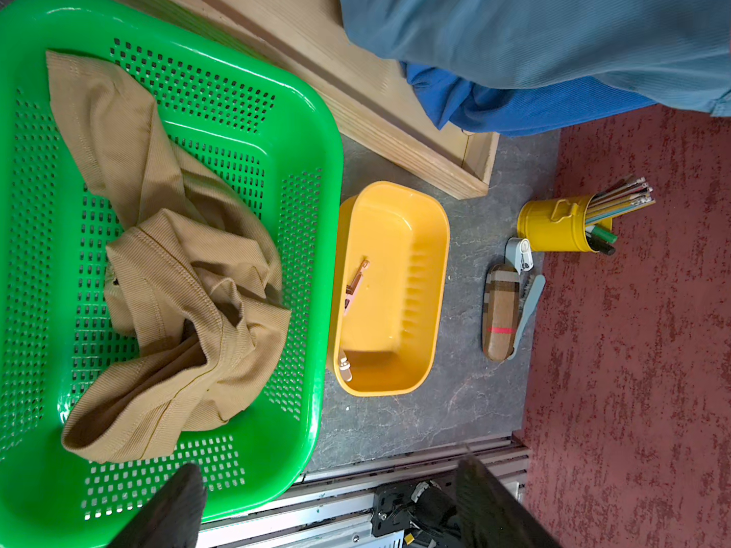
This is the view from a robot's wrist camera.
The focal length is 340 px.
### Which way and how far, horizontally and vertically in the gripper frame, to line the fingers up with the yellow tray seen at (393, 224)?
right by 3.6 in, down by 2.7 in

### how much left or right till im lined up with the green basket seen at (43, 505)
left by 8.6 in

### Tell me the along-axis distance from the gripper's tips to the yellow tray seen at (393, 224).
16.6 in

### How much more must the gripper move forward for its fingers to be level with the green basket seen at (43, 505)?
3.9 in

